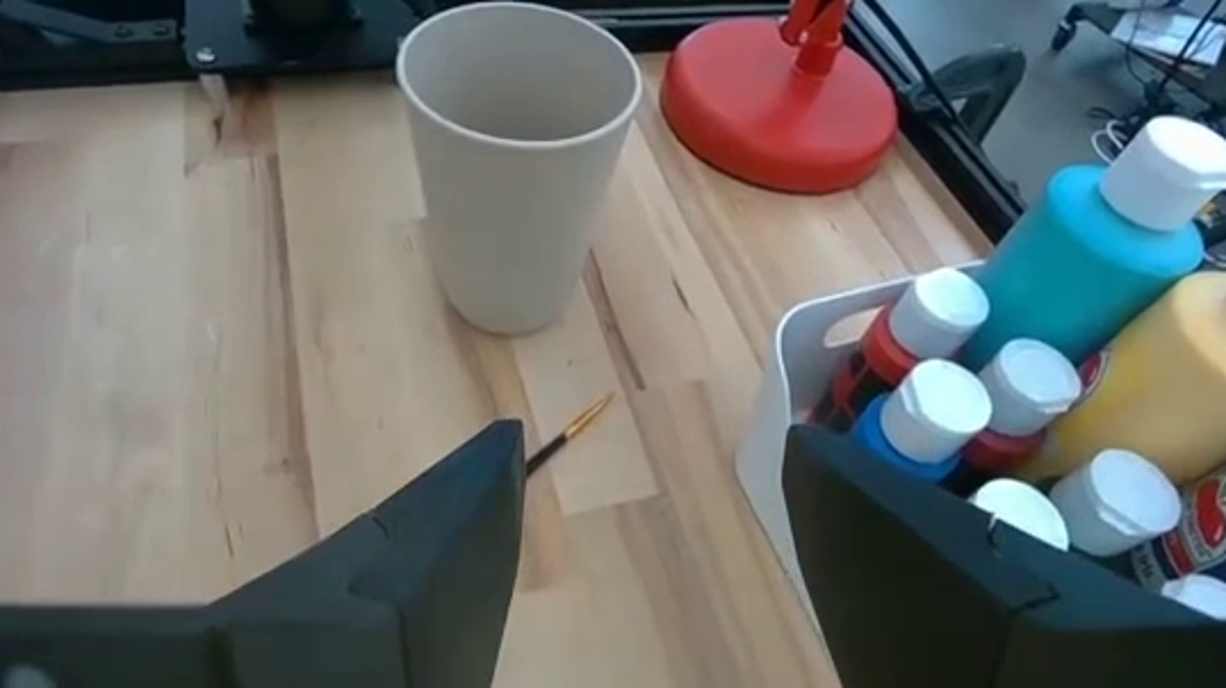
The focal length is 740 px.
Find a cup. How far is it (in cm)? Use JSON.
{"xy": [518, 158], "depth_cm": 24.5}
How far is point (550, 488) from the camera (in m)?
0.30
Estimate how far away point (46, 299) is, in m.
0.32
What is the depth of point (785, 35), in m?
0.42
